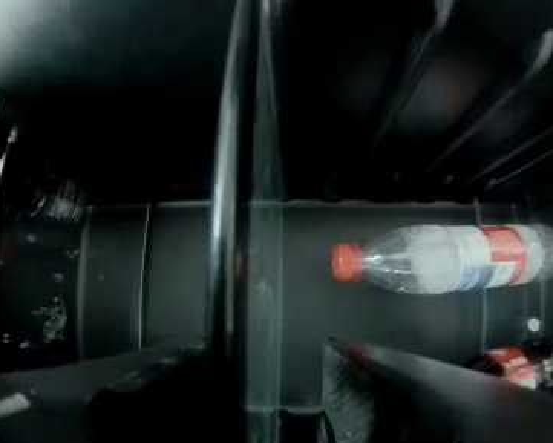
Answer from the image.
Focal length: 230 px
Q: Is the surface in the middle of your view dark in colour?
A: Yes, it is.
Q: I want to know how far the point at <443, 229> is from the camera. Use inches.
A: Approximately 7.6 inches.
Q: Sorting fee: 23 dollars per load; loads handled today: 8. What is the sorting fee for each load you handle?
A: The sorting fee is 23 dollars per load.
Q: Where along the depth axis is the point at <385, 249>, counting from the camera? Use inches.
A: Approximately 7.8 inches.
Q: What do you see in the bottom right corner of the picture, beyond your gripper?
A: It is a dark object with a red and white label, partly cut off by the edge of the picture.
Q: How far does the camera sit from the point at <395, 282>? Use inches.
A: Approximately 7.6 inches.
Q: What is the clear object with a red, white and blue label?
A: A plastic bottle
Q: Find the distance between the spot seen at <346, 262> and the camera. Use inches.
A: Approximately 7.8 inches.
